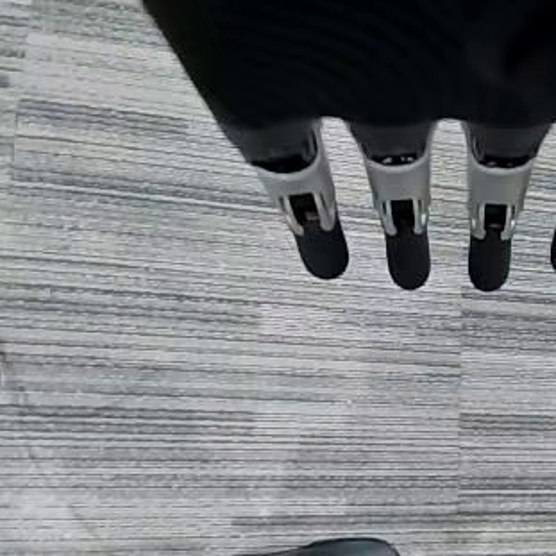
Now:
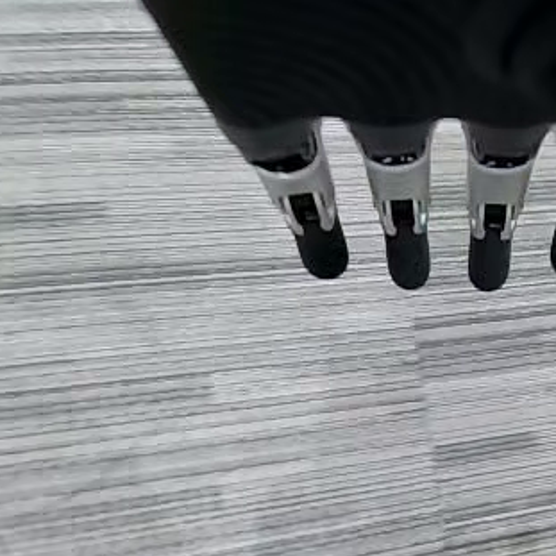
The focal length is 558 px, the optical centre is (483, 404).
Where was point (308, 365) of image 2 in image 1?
[356, 313]
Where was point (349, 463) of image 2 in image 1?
[379, 414]
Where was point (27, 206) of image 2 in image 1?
[113, 110]
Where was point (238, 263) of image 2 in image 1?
hidden
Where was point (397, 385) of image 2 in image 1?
[436, 348]
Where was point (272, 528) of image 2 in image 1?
[296, 462]
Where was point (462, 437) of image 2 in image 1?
[490, 408]
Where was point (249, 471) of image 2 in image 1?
[283, 403]
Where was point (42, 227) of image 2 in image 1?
[123, 133]
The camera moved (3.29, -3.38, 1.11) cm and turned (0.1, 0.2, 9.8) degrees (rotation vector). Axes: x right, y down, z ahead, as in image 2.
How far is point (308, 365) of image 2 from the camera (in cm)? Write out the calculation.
Match in image 1: (356, 313)
Lens distortion: small
Corrected for the turn = (356, 313) rotated by (-0.1, -0.2, -9.8) degrees = (340, 337)
Shift in x = 340 - 308 = 32 px
Pixels from centre = 340 - 483 = -143 px
Depth = (focal length * move right - pixels from centre * move ahead) / shift = (558 * 3.29 - (-143) * 1.11) / 32 = (1835.82 - (-158.73)) / 32 = 1994.55 / 32 = 62.3 cm
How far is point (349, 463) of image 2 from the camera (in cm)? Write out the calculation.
Match in image 1: (379, 414)
Lens distortion: small
Corrected for the turn = (379, 414) rotated by (-0.1, -0.2, -9.8) degrees = (380, 433)
Shift in x = 380 - 349 = 31 px
Pixels from centre = 380 - 483 = -103 px
Depth = (focal length * move right - pixels from centre * move ahead) / shift = (558 * 3.29 - (-103) * 1.11) / 31 = (1835.82 - (-114.33)) / 31 = 1950.15 / 31 = 62.9 cm
